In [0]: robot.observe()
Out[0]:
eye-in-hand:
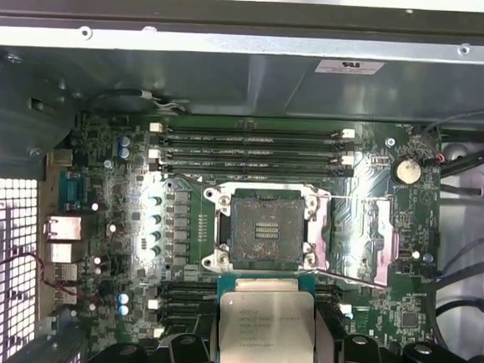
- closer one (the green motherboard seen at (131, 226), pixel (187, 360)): Pixel (187, 360)
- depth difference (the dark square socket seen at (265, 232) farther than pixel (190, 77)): 72 mm
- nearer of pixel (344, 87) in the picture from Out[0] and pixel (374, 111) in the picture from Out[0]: Pixel (344, 87) in the picture from Out[0]
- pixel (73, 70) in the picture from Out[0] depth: 179 mm
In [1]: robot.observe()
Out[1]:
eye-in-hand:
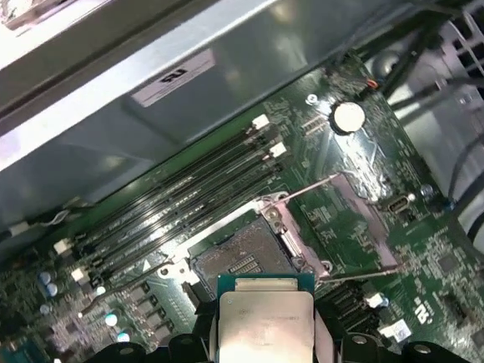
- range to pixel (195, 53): 81 mm
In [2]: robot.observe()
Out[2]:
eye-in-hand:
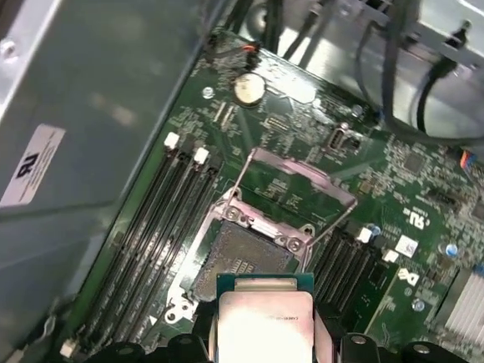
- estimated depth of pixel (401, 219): 226 mm
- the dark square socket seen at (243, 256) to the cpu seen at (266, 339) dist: 83 mm
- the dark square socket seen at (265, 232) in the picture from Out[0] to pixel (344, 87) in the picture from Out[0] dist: 128 mm
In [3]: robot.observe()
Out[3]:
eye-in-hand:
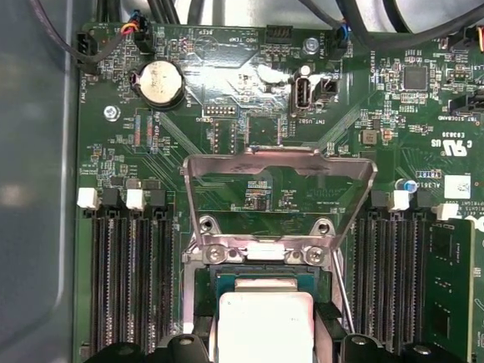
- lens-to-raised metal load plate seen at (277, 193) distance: 160 mm
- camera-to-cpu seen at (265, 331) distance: 139 mm
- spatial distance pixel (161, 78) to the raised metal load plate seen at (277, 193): 77 mm
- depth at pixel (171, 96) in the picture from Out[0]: 238 mm
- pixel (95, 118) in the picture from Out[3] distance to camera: 160 mm
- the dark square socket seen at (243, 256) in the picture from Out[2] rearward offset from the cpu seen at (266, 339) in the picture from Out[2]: 81 mm
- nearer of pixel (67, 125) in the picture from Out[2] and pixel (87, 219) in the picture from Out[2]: Pixel (67, 125) in the picture from Out[2]
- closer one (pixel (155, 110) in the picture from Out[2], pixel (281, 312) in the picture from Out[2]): Pixel (281, 312) in the picture from Out[2]
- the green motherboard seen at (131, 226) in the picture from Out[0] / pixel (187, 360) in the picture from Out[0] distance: 192 mm
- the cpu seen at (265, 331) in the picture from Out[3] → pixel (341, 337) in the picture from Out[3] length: 39 mm
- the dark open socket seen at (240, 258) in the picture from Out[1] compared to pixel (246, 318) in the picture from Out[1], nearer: Pixel (246, 318) in the picture from Out[1]
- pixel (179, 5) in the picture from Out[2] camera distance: 163 mm
